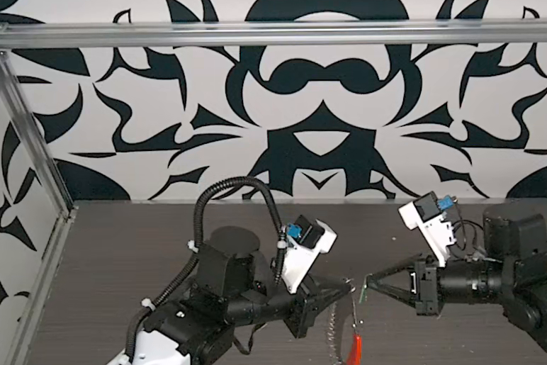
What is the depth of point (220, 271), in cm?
58.4
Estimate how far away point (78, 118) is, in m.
1.120
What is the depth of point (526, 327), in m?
0.578
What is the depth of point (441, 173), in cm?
124.3
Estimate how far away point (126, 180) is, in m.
1.242
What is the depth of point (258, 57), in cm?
101.8
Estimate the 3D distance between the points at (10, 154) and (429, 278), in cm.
88.7
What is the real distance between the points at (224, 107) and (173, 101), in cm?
10.3
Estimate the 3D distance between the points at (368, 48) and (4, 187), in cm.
75.4
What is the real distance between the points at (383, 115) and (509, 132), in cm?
28.0
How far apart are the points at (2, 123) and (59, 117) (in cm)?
10.8
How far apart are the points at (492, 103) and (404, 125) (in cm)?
18.0
